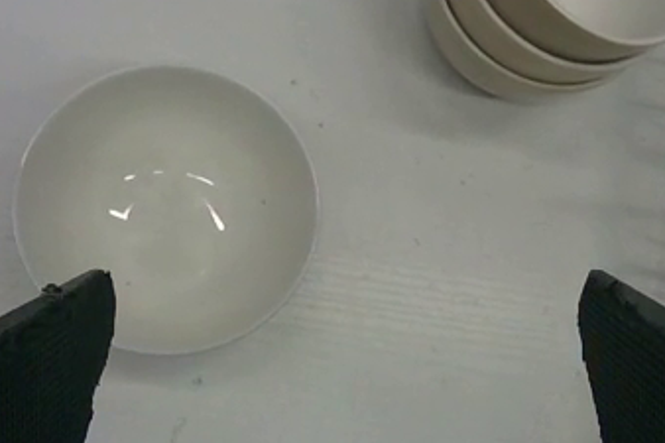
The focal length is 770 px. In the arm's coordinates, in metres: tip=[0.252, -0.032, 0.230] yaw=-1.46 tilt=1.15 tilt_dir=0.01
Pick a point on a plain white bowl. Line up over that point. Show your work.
Plain white bowl: at (166, 207)
Going straight down, the gripper lands at: (243, 387)
Error right in the image ~ -0.040 m
Error up in the image ~ 0.081 m
Image right, in the arm's axes = (cos(yaw), sin(yaw)) = (cos(-1.46), sin(-1.46)) = (0.111, -0.994)
Image up, in the arm's axes = (-sin(yaw), cos(yaw)) = (0.994, 0.111)
Move = error right * image right + error up * image up = -0.040 * (0.111, -0.994) + 0.081 * (0.994, 0.111) = (0.076, 0.049) m
Goal = tip + move = (0.252, -0.032) + (0.076, 0.049) = (0.328, 0.017) m
Length of the move = sqrt(0.076**2 + 0.049**2) = 0.090 m
Lined up before moving (within 0.02 m)? 0.090 >= 0.02, so no
